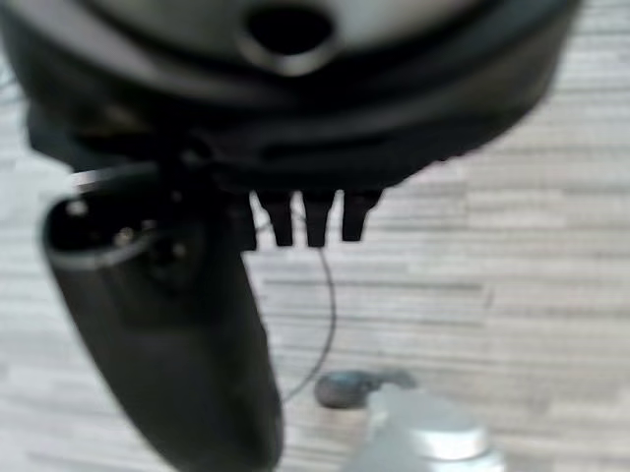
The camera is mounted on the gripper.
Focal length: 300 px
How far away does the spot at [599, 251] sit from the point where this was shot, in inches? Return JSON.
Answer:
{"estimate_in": 20.8}
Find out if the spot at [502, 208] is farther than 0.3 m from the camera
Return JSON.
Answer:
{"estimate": true}
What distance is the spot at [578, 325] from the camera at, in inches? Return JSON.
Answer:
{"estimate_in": 20.7}
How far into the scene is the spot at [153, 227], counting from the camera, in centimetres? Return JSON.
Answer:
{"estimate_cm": 6.4}
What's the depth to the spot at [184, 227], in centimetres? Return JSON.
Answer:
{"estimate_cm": 6.7}
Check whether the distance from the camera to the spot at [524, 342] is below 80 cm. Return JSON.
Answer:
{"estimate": true}
